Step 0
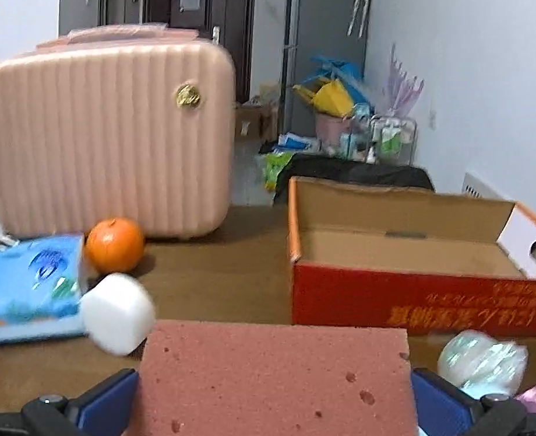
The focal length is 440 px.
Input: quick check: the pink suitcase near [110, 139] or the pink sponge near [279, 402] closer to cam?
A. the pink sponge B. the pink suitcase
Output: A
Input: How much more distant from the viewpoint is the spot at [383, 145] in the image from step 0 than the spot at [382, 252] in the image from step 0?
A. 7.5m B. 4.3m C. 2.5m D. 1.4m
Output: D
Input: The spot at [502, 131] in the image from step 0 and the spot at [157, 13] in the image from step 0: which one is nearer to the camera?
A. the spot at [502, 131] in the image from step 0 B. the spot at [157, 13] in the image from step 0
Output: A
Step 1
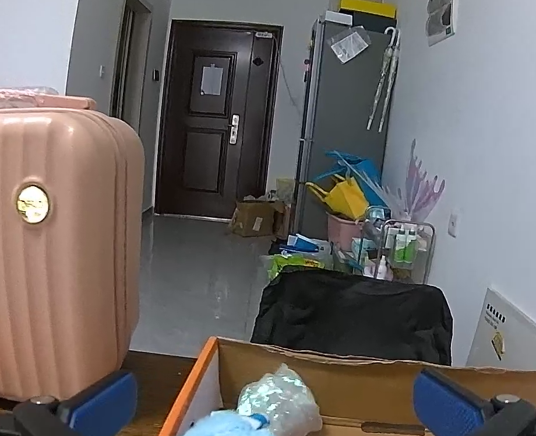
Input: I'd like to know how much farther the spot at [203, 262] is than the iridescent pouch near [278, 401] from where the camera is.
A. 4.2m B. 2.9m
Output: B
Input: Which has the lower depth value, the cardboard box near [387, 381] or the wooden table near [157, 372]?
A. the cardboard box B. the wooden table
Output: A
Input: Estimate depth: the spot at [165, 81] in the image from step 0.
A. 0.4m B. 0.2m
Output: A
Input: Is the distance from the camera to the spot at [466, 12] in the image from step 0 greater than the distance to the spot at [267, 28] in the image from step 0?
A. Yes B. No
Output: B
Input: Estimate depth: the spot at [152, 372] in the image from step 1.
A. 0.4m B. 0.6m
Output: A
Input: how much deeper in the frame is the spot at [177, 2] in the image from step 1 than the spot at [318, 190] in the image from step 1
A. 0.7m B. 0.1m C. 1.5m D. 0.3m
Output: C
